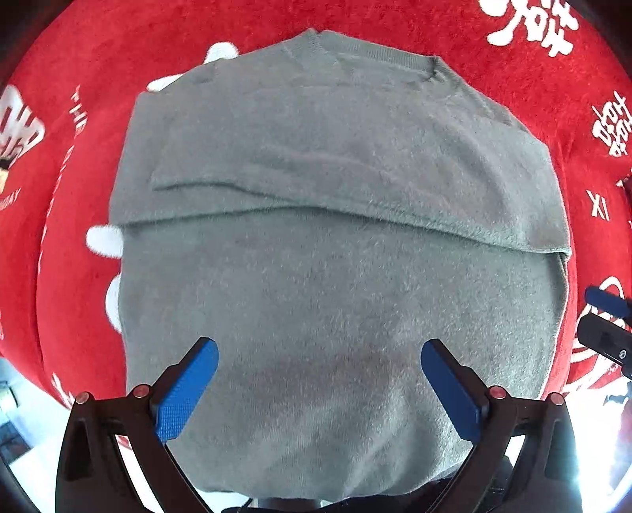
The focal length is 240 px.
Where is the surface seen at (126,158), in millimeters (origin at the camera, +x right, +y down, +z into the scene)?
(-194, -112, 174)

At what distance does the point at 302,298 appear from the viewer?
0.164 metres

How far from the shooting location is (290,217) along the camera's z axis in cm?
17.6

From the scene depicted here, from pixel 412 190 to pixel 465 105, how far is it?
0.569 feet

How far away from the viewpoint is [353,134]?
7.24 inches

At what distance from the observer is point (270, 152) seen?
0.182m

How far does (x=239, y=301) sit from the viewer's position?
164 mm

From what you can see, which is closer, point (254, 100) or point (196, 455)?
point (196, 455)

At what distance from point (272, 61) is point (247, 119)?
10.1cm

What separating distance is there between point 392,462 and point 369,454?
0.020m

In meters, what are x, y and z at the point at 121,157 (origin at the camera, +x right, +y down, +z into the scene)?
(-0.203, -0.116, 0.174)

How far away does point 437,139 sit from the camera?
0.182 metres

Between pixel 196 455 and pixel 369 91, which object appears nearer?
pixel 196 455

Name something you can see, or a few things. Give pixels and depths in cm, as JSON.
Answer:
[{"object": "grey sweater", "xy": [336, 166], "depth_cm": 17.3}]

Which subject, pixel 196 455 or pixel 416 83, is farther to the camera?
pixel 416 83

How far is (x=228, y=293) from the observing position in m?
0.165

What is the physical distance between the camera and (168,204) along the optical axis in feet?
0.560

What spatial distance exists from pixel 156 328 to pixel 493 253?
292 mm
